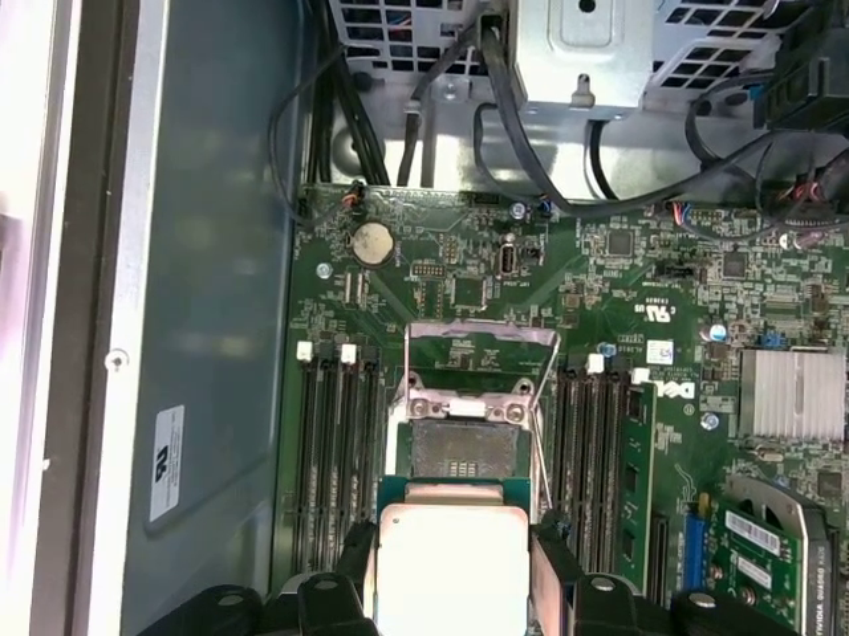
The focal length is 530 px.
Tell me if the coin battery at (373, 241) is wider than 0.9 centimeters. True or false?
True.
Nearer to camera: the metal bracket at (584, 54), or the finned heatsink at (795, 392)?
The metal bracket.
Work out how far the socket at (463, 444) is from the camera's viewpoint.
25.6 centimeters.
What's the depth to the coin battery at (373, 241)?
25.7 centimeters.
